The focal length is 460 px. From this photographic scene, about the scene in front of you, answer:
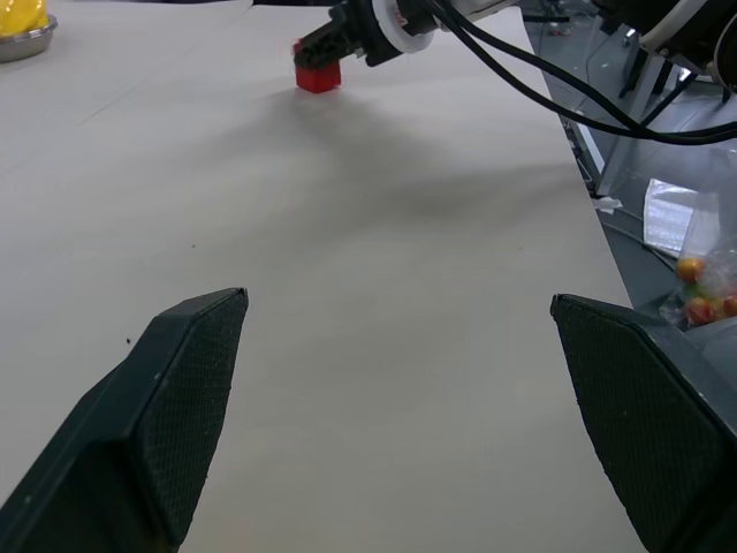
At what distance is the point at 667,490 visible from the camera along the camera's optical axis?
65mm

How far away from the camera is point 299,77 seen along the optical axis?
0.445 metres

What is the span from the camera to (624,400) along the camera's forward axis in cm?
7.4

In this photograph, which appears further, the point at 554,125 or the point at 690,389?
the point at 554,125

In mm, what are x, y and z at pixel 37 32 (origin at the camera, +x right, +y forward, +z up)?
(-367, 497, 273)

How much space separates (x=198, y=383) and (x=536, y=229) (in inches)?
9.60

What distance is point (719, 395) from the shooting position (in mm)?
61

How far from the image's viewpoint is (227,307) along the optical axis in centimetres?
9.0

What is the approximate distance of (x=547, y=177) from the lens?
0.321 metres

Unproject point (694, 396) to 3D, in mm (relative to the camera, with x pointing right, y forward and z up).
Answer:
(44, 61, -16)

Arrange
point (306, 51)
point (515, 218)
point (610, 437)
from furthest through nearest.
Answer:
point (306, 51) > point (515, 218) > point (610, 437)

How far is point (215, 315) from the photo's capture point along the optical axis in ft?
0.274

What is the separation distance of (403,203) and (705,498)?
254 mm

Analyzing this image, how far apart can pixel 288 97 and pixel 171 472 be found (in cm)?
43.4

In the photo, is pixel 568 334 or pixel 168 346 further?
pixel 568 334

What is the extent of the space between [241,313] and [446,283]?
0.156 meters

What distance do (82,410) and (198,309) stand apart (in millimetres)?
26

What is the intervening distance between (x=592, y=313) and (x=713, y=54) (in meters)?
0.296

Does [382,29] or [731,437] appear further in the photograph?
[382,29]

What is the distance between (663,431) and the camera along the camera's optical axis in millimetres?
65

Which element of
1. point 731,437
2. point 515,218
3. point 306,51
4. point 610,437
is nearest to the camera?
point 731,437

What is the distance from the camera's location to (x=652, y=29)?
29.3cm

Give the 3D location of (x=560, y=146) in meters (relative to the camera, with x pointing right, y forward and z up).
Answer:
(0.150, 0.355, 0.103)
